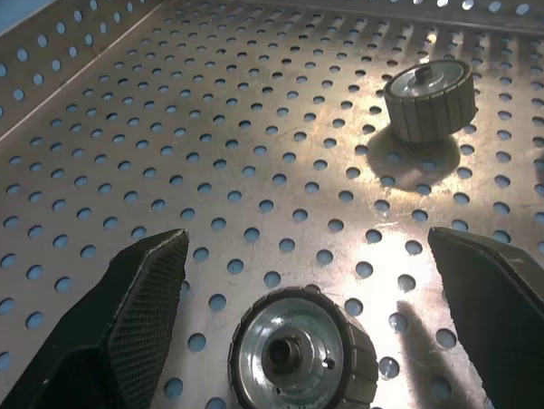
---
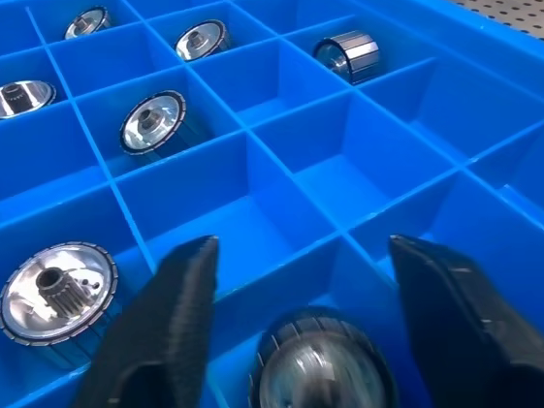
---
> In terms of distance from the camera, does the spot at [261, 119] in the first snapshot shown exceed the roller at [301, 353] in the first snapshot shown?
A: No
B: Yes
B
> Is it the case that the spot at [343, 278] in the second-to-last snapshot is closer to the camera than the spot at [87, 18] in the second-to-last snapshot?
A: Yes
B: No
A
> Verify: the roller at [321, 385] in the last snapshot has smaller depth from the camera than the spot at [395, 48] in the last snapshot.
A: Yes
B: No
A
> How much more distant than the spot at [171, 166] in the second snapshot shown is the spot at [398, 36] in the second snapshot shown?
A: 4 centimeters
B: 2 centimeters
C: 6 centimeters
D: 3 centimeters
C
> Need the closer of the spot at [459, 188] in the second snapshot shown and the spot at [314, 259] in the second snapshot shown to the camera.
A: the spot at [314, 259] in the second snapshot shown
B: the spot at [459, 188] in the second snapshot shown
A
